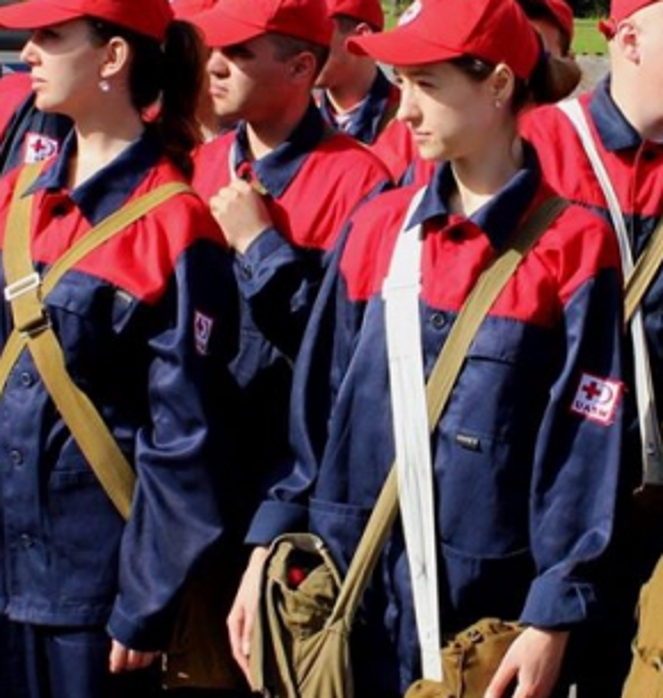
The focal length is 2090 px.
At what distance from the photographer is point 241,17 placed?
471 centimetres

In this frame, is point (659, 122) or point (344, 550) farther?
point (659, 122)

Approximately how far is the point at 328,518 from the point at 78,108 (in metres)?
0.95

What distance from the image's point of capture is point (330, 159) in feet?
16.1

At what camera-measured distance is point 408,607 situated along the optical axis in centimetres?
368

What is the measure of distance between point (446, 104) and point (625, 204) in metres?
0.88

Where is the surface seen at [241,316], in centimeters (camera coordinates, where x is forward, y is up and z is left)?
(412, 6, 18)

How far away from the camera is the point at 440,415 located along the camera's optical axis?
360cm

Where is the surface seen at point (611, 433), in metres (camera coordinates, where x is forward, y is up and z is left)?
(3.55, -0.14, -0.47)

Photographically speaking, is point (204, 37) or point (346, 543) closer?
point (346, 543)

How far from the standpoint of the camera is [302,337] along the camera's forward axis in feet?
13.4

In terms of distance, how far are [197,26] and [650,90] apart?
99cm

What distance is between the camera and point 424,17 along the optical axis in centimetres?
371

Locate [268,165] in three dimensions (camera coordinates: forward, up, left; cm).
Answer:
(489, 43, 15)

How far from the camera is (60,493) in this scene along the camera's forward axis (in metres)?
3.94

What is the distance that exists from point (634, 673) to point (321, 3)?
198 centimetres

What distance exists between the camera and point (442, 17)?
12.1 ft

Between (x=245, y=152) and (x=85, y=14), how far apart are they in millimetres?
1118

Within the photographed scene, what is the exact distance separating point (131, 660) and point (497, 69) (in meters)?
1.27

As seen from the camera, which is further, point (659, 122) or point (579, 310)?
point (659, 122)

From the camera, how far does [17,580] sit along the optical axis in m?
3.97
